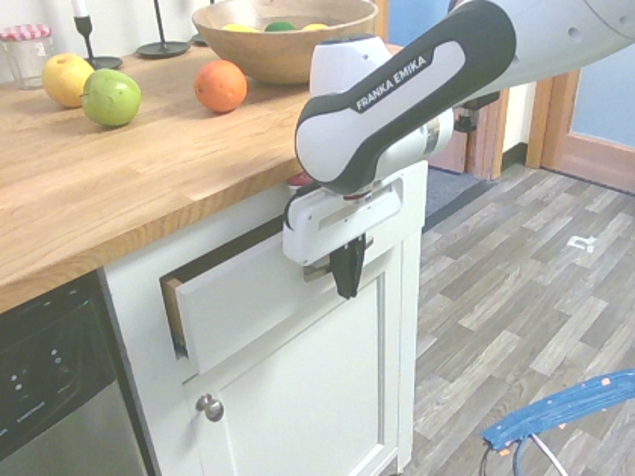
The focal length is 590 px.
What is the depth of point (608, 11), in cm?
41.5
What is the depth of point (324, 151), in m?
0.55
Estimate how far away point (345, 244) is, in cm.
76.3
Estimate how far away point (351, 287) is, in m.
0.80
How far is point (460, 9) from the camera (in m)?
0.46
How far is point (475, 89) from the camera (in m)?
0.46
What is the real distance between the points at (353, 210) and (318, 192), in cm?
6.2
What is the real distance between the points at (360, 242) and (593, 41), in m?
0.42
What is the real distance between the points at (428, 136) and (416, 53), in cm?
14.0
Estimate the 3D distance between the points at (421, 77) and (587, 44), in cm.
12.6
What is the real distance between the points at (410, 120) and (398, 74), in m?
0.04
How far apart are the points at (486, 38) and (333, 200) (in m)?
0.32
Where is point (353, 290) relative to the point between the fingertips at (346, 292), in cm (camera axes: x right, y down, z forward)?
0.8, -0.3, -0.7
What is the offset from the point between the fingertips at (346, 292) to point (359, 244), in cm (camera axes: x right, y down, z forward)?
1.6, -6.9, -3.5
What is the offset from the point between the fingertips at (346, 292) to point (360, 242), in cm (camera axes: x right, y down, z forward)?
1.8, -7.1, -3.3
